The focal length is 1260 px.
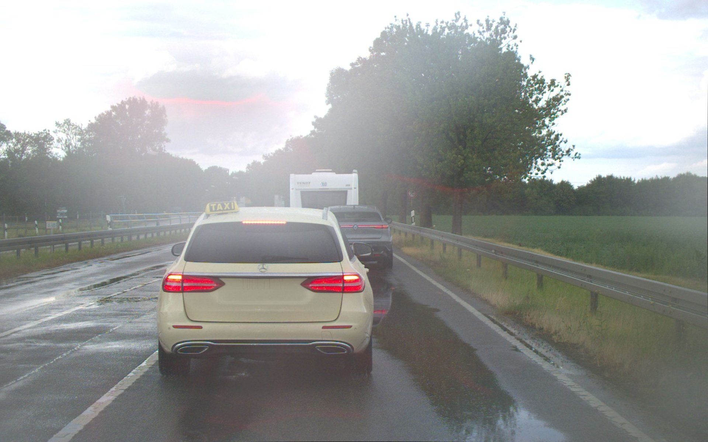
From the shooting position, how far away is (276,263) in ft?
32.5

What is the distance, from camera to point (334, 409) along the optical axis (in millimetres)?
9569

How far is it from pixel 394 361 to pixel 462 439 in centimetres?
182

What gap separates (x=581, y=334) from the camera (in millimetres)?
13689

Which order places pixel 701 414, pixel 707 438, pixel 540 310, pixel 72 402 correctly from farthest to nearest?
1. pixel 540 310
2. pixel 72 402
3. pixel 701 414
4. pixel 707 438

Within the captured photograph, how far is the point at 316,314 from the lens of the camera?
993cm

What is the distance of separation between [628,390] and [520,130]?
5859 centimetres

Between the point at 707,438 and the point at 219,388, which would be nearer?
the point at 707,438

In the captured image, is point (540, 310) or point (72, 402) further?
point (540, 310)

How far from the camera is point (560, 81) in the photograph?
6256 cm

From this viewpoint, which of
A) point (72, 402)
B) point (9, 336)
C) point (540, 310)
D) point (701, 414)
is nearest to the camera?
point (701, 414)

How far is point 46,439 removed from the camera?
8280mm

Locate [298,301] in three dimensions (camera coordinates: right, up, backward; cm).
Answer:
(-42, -66, -993)

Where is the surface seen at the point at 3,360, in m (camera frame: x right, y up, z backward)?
(-3.37, -1.39, -12.24)

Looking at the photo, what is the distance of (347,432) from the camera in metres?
8.39

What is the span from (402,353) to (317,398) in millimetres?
750

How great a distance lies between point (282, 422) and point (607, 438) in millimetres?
2486

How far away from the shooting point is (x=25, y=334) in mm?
14806

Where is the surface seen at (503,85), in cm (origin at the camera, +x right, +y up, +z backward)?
(684, 587, -5699)

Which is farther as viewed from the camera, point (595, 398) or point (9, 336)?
point (9, 336)

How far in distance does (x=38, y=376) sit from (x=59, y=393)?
1099 millimetres

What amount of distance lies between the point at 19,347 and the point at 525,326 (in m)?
6.11

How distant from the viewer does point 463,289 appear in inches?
879
